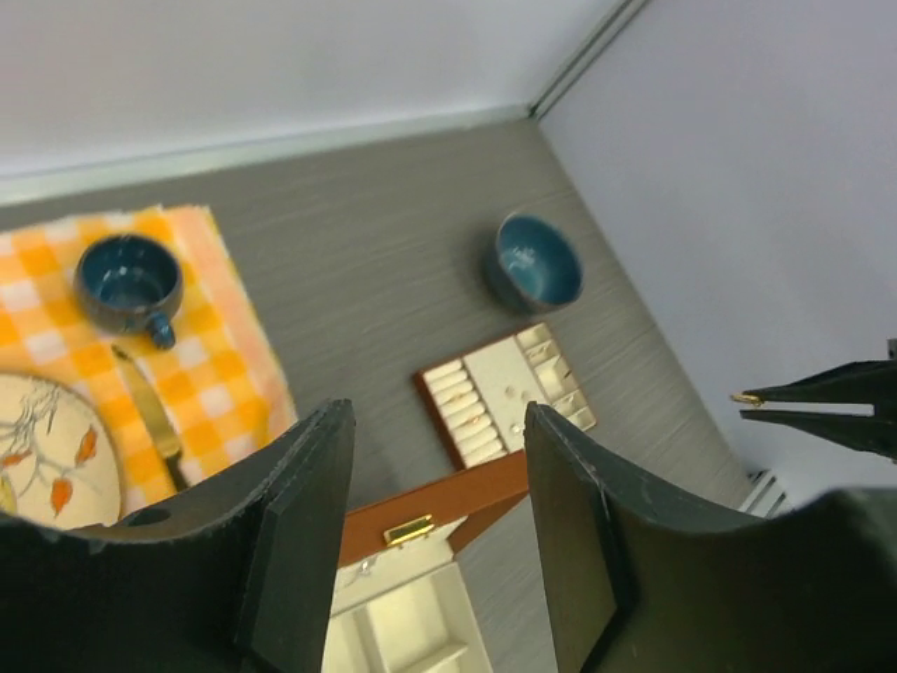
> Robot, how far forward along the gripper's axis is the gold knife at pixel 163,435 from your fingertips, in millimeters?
Still 166 mm.
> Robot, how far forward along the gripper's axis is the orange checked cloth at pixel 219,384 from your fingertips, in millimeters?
Still 222 mm.
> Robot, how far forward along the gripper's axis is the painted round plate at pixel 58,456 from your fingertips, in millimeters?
Still 129 mm.
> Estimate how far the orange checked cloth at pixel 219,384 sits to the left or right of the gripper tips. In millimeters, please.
215 mm to the left, roughly.
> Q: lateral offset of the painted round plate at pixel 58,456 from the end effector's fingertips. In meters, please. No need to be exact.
Maybe 0.31 m to the left.
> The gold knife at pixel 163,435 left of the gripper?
Yes
